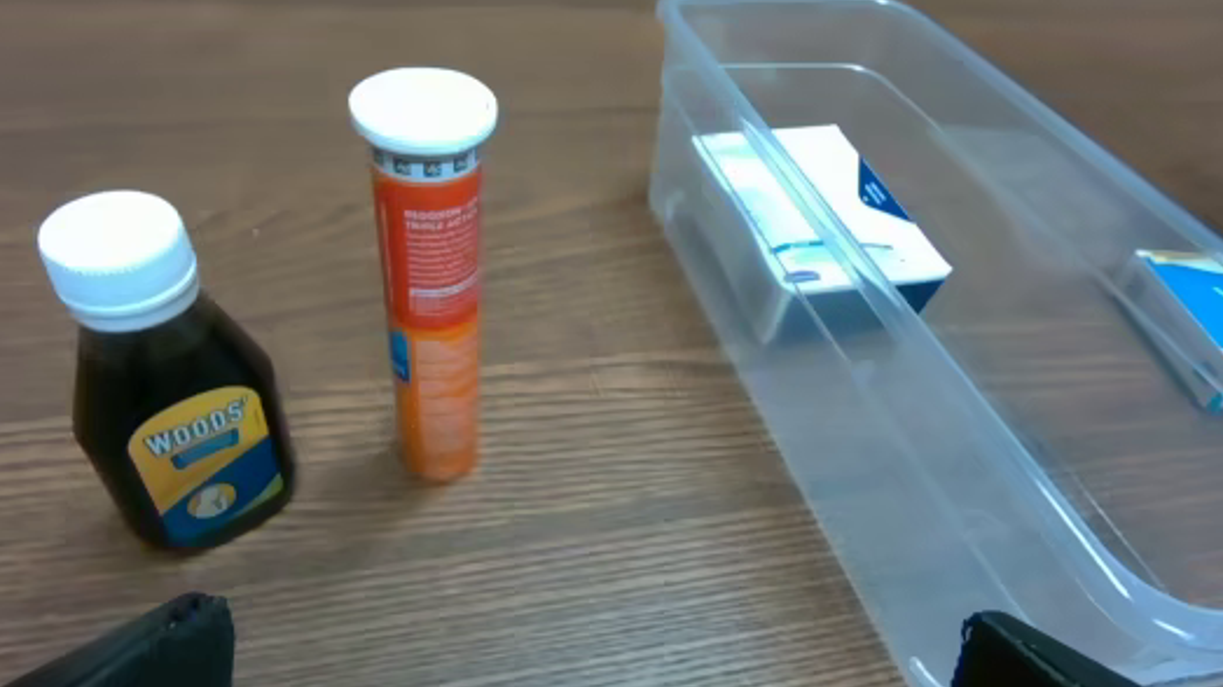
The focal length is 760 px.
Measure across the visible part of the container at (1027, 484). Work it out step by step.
Real span ≈ 15.9 cm
Edge pixels: (778, 445), (1197, 223)
Span in the image = √((1197 − 778)² + (445 − 223)²) = 474 px
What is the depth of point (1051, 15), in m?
0.675
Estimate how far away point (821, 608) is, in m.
0.247
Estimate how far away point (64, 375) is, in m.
0.278
